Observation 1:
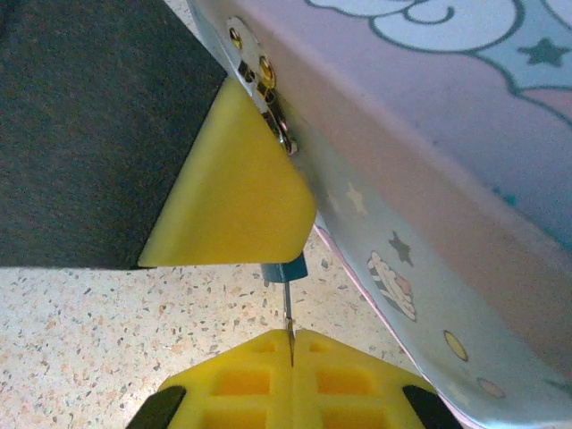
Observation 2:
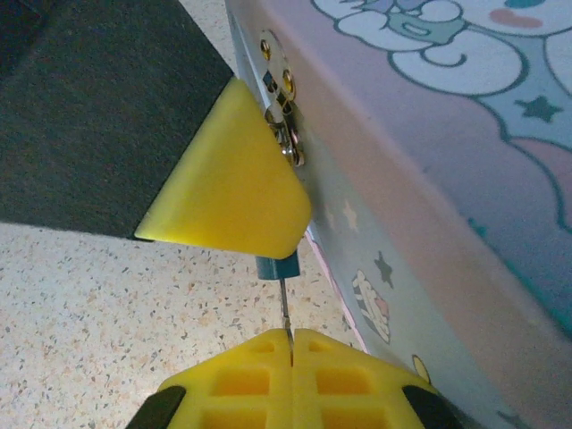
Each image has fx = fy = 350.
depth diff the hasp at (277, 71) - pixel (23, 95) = 1.0 inches.
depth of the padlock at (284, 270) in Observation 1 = 3.3 inches.
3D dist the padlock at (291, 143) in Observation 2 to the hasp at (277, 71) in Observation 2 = 0.7 inches.
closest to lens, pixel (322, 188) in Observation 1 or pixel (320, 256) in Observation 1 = Pixel (322, 188) in Observation 1.
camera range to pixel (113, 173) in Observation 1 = 2.1 inches.
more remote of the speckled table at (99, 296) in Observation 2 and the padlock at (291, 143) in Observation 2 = The speckled table.
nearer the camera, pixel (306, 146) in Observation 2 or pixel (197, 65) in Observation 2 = Pixel (197, 65) in Observation 2.
